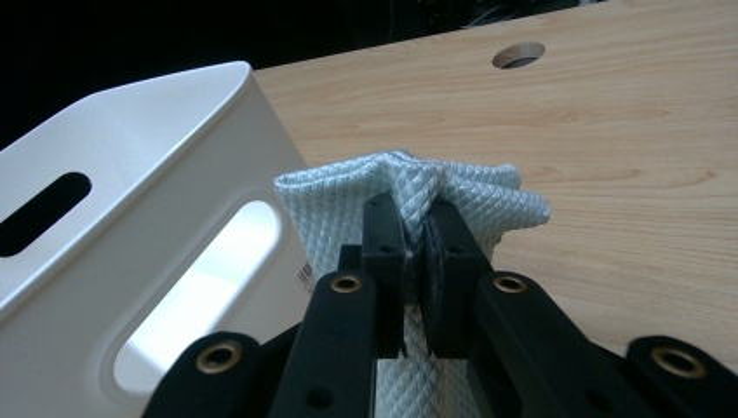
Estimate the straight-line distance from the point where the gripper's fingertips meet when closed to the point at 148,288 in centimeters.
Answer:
10.9

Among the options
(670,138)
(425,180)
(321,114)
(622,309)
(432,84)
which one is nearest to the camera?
(425,180)

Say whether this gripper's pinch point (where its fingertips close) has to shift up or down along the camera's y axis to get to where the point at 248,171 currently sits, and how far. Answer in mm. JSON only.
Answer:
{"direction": "up", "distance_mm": 25}

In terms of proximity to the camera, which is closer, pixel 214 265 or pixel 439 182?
pixel 439 182

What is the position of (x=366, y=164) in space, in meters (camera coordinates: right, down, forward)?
(-0.001, -0.012, 0.103)

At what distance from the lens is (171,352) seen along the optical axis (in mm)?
266

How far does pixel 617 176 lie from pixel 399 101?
0.230 meters

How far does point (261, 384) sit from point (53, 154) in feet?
1.124

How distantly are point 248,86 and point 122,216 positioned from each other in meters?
0.083

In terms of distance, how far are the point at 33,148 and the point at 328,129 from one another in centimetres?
25.6

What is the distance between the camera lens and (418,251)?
3.62 inches

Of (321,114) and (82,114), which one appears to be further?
(321,114)

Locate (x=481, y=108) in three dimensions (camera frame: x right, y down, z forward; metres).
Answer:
(0.100, -0.088, 0.335)

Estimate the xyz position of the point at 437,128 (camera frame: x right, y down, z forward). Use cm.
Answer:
(6.2, -7.2, 34.0)

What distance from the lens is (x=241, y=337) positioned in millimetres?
62

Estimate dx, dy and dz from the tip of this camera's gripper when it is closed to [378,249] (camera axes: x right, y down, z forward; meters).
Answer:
(-0.007, 0.002, -0.035)

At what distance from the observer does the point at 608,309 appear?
0.179 meters

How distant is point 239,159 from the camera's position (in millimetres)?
185

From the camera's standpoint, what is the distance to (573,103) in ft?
0.954

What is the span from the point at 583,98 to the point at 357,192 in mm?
263

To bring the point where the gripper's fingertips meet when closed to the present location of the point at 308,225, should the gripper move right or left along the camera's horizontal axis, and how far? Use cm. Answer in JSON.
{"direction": "left", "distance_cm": 2.6}

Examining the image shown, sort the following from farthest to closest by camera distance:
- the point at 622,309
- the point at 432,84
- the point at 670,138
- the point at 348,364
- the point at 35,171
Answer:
the point at 432,84 → the point at 35,171 → the point at 670,138 → the point at 622,309 → the point at 348,364

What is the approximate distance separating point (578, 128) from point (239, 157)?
0.766 ft

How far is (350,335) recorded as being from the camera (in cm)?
5.8

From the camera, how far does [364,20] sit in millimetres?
1518

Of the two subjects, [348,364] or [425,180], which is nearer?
[348,364]

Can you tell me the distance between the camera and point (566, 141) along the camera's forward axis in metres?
0.266
